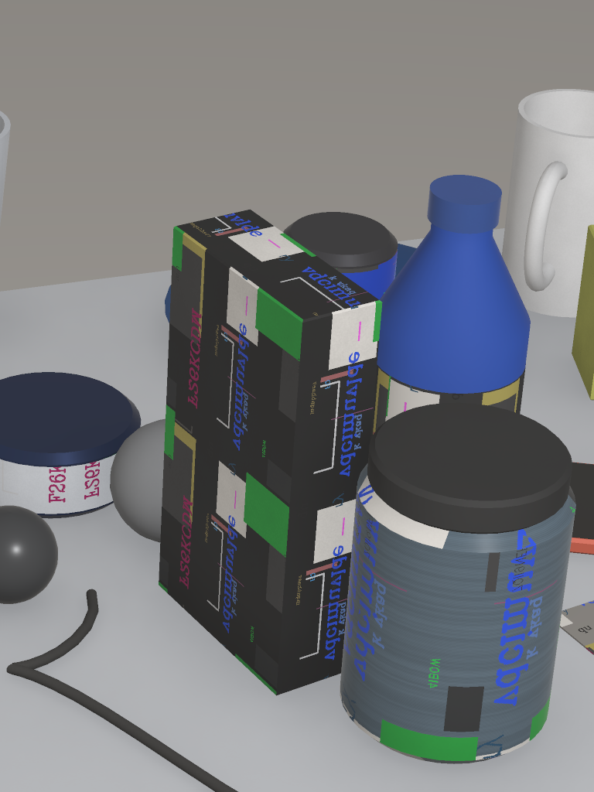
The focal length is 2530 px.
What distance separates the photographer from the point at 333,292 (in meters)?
0.996

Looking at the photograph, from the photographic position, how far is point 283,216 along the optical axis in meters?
3.247

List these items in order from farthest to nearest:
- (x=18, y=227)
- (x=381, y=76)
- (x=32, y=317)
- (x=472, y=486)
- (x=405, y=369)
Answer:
(x=381, y=76)
(x=18, y=227)
(x=32, y=317)
(x=405, y=369)
(x=472, y=486)

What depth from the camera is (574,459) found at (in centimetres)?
124.7

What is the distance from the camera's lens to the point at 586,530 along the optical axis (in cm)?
117.4

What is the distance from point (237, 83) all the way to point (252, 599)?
2628mm

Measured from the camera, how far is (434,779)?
1.017 m

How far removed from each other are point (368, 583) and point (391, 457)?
52 mm

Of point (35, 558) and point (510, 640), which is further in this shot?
point (35, 558)

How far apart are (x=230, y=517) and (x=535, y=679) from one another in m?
0.144

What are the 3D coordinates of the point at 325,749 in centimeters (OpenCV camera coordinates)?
(1.1, 14.4, 103.0)

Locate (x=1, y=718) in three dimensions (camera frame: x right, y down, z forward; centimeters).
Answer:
(-12.0, 13.2, 103.5)

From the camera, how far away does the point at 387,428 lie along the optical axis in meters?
1.009

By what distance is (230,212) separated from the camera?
3.247 metres

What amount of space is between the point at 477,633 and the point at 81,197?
7.618 ft

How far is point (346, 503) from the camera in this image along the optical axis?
1.032m

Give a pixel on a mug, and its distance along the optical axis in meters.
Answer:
(551,199), 1.322 meters

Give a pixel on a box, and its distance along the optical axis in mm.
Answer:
(264, 443), 1019 mm

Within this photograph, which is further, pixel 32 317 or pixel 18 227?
pixel 18 227
